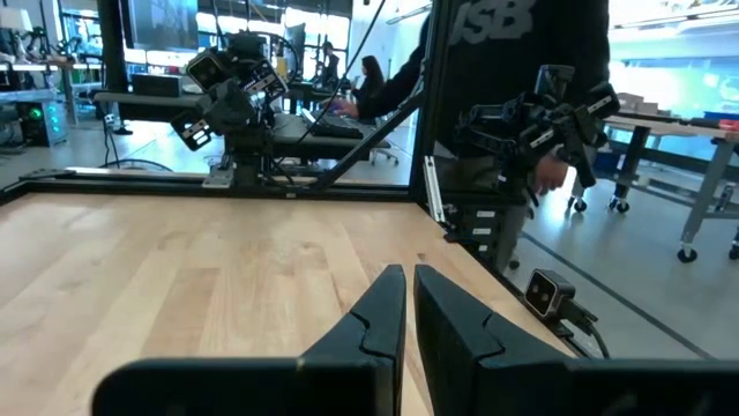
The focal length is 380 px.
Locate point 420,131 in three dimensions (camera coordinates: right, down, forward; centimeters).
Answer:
(10.3, -17.2, 79.8)

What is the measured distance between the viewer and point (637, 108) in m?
3.786

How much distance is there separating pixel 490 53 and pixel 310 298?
731mm

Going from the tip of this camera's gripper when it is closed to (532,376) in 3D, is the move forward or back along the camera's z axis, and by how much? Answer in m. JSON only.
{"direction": "back", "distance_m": 0.067}

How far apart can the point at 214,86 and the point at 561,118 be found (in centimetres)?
64.5

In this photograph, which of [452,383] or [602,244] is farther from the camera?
[602,244]

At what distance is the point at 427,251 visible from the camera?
0.604 metres

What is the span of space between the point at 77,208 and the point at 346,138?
71.5 cm

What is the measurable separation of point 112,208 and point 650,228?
4.614 metres

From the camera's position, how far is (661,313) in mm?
2251

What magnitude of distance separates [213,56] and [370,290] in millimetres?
575

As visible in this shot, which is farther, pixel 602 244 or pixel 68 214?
pixel 602 244

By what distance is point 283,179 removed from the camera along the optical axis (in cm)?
82.8

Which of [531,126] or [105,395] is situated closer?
[105,395]

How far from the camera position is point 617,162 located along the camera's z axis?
4330 millimetres

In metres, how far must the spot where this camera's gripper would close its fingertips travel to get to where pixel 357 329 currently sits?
0.044

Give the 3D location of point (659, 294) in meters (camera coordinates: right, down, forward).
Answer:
(1.941, 0.554, 2.499)

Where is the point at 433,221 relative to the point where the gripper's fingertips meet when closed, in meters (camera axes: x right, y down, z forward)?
(0.112, -0.001, 0.640)

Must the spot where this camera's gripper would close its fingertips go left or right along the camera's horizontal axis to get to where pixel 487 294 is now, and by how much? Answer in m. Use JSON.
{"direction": "right", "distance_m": 0.142}

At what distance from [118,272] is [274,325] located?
21.9 centimetres

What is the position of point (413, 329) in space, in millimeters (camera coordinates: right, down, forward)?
(45, 129, 408)

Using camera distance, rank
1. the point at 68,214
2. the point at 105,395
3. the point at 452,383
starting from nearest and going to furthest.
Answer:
the point at 105,395 → the point at 452,383 → the point at 68,214

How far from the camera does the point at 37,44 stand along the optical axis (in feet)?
13.843

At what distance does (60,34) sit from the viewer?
14.143 ft

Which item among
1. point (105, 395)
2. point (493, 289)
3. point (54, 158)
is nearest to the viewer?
point (105, 395)

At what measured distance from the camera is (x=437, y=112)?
30.89 inches

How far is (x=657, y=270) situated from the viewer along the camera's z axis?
9.344 feet
